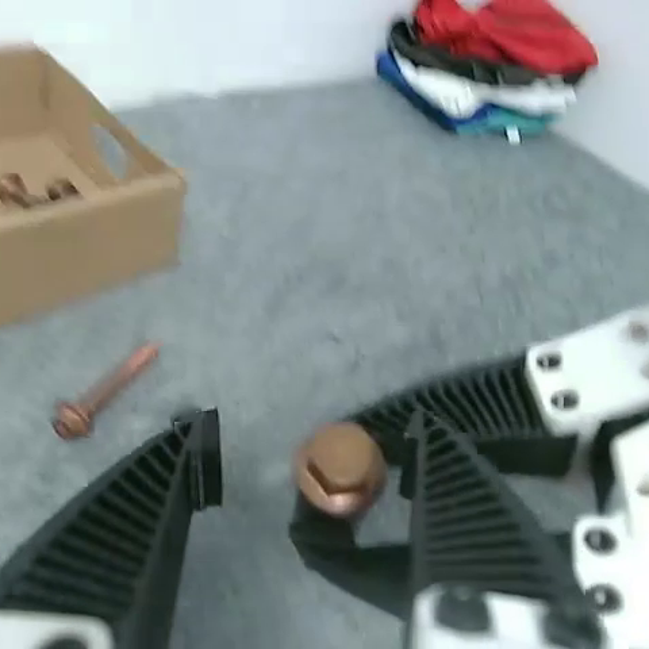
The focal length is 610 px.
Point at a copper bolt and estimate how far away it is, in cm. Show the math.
Pixel: (340, 467)
Opposite edges: (310, 439), (373, 502)
Apparent size = sqrt((373 - 310)^2 + (502 - 439)^2) = 89 px
True size ≈ 2.0 cm
Distance = focal length * true size / apparent size = 610 * 2.0 / 89 = 13.7 cm
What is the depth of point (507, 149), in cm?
64.0
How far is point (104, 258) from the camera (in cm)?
36.0
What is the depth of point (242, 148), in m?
0.537
